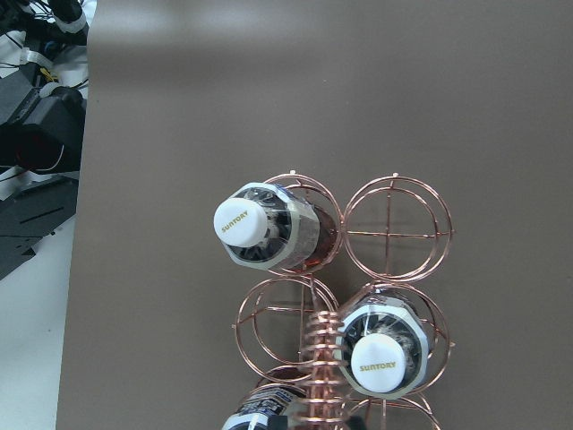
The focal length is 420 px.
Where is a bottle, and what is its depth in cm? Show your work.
Position in the image: (269, 228)
Edge pixels: (252, 267), (293, 194)
Apparent size = √((293 - 252)² + (267 - 194)²) = 84 px
Physical size ≈ 6.2 cm
Depth = focal length × physical size / apparent size = 420 × 6.2 / 84 = 31.0 cm
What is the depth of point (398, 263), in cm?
46.0
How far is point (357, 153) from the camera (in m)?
0.472
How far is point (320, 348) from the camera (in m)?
0.283
